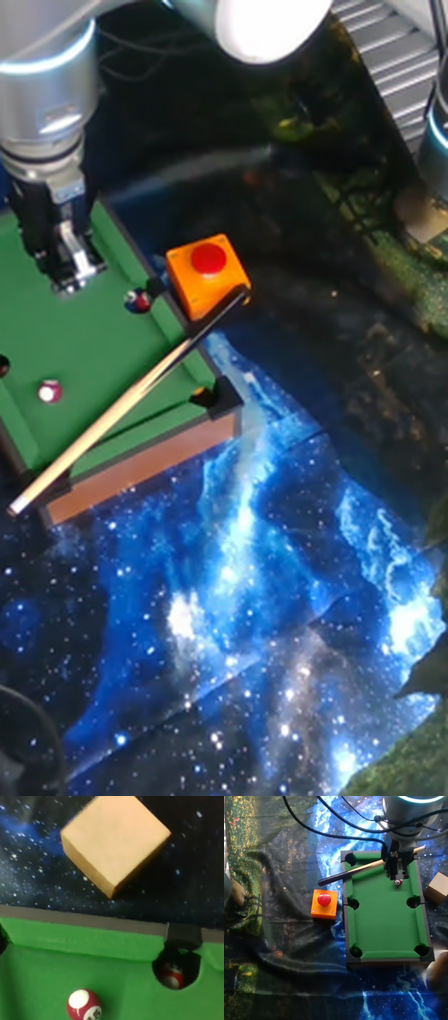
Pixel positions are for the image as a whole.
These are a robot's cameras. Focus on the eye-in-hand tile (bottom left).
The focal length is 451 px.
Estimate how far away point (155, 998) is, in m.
0.324
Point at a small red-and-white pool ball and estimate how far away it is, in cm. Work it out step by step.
Pixel: (86, 1007)
Edges: (67, 1007), (100, 1007)
Span in the image = 100 − 67 = 33 px
True span ≈ 2.2 cm
Depth = focal length × true span ÷ span in the image = 451 × 2.2 ÷ 33 = 30.1 cm
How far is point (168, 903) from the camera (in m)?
0.379
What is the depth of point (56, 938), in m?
0.314
